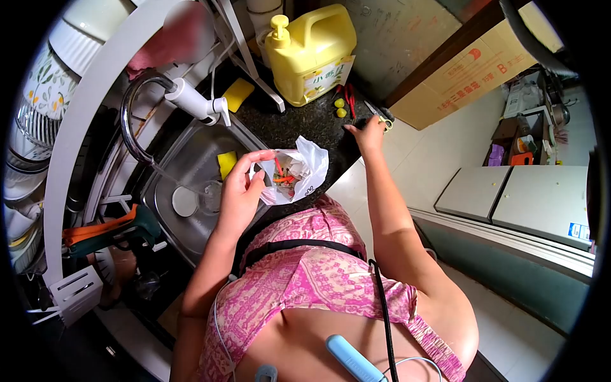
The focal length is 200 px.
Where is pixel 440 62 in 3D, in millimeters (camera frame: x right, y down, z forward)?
(258, -253, 237)

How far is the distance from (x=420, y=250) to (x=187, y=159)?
2.419 feet

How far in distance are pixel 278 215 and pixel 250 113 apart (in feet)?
1.024

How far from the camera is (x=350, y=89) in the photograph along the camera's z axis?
52.0cm

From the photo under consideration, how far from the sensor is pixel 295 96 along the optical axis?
460 mm

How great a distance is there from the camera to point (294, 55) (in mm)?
294

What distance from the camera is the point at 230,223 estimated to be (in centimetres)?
27.1

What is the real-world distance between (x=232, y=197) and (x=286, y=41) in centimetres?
28.8

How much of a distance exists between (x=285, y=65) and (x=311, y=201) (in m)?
0.366

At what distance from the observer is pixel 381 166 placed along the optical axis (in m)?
0.410

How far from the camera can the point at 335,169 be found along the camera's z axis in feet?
1.823

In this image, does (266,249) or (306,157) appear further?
(306,157)

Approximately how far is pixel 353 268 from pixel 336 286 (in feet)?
0.129

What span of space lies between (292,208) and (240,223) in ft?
0.929

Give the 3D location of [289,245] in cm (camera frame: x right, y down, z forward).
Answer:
(-2.7, 9.2, 36.0)

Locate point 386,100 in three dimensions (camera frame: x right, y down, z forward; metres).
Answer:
(0.244, -0.282, 0.496)

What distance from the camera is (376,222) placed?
389 mm

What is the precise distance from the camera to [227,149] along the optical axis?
0.715 meters

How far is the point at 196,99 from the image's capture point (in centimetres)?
38.7
